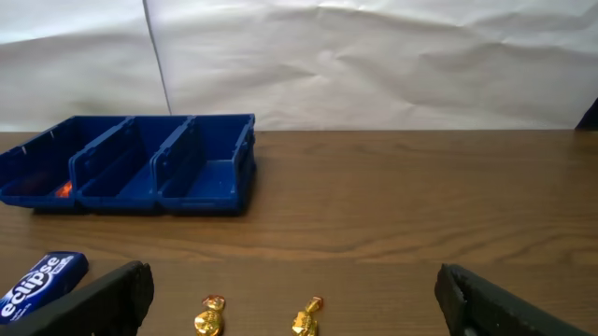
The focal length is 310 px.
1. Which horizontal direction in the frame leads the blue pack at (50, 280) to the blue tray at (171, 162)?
right
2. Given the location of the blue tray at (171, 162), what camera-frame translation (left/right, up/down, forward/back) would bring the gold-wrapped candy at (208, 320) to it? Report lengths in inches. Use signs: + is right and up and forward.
[-3.1, +5.4, +4.5]
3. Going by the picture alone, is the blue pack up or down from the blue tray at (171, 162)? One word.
down
